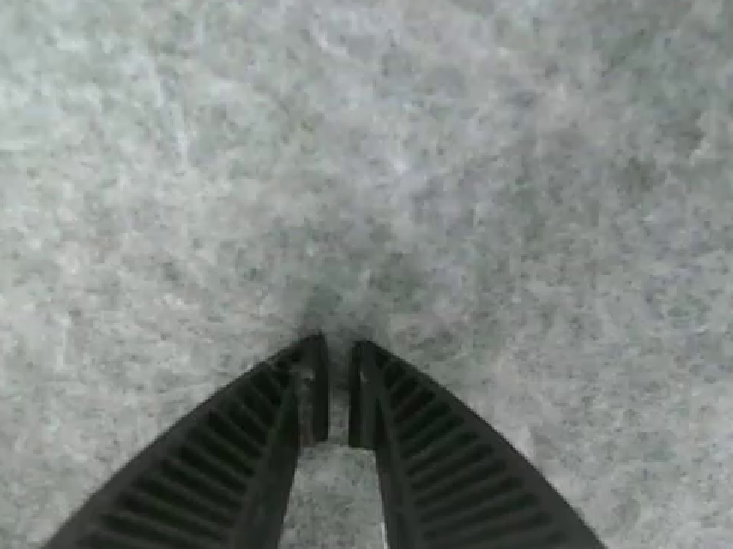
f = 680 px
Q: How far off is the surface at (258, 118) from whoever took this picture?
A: 104 millimetres
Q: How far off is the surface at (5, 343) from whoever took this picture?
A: 115 millimetres
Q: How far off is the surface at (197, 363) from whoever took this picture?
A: 119 millimetres
